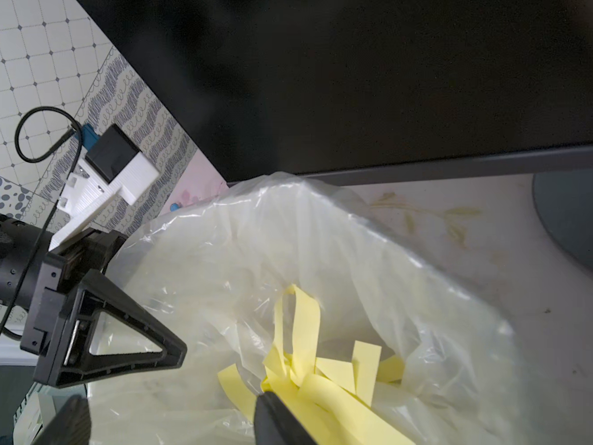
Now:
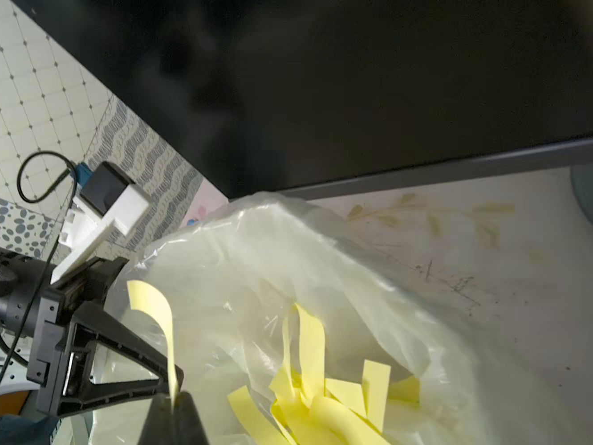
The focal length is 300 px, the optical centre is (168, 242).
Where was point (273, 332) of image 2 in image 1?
[264, 313]
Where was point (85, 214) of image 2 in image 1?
[89, 180]
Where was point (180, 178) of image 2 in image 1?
[165, 161]
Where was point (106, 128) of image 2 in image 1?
[93, 100]
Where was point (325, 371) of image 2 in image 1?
[316, 351]
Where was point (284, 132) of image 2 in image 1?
[298, 116]
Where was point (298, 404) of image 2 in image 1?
[288, 382]
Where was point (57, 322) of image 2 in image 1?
[58, 290]
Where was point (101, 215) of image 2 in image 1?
[107, 182]
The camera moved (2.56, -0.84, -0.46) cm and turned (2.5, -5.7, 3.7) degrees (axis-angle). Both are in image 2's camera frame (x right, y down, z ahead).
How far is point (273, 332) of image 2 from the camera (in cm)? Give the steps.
In image 1: (264, 313)
Lens distortion: small, but non-square pixels can throw off triangulation
Depth ≈ 26.3 cm
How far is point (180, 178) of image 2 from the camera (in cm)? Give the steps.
In image 1: (165, 161)
Lens distortion: small
With the camera's turn undone = (165, 161) rotated by (-2.5, 5.7, -3.7) degrees = (190, 174)
Shift in x = 190 - 180 = 10 px
Pixels from centre = 190 - 168 = 22 px
Depth = (focal length * move right - pixels from centre * move ahead) / shift = (300 * 2.56 - 22 * (-0.46)) / 10 = (768 - (-10.12)) / 10 = 778.12 / 10 = 77.8 cm
